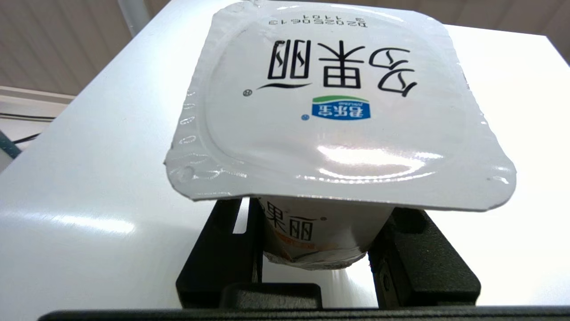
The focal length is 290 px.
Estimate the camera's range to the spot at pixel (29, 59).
73.6 cm
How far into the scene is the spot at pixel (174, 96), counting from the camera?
22.0 cm
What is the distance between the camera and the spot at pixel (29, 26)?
66.4 cm
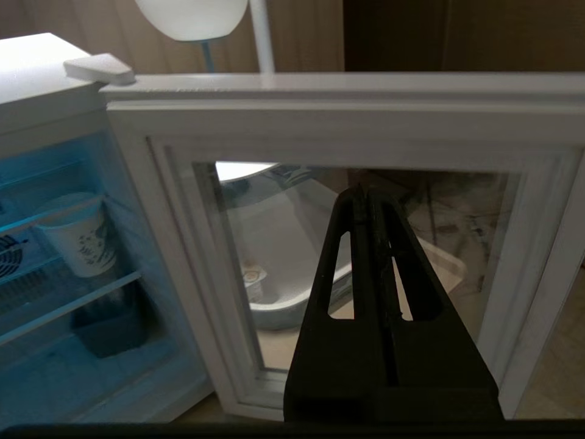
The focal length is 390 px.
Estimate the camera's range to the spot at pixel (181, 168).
32.1 cm
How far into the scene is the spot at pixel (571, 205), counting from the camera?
27.2 cm
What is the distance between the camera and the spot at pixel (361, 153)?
29.0 cm
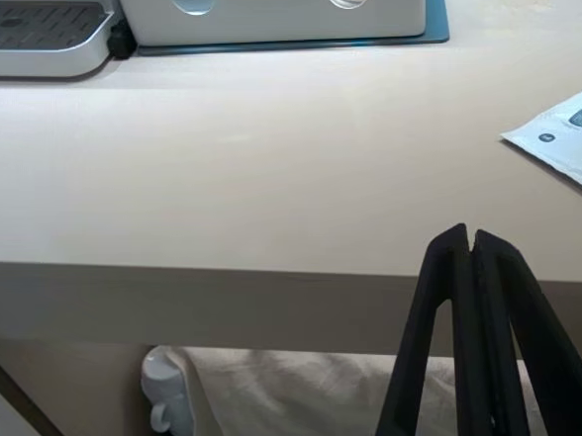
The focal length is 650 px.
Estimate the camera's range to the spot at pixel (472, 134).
49.9 cm
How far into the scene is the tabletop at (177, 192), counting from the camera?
50.0 cm
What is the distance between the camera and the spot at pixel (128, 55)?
66.0 cm
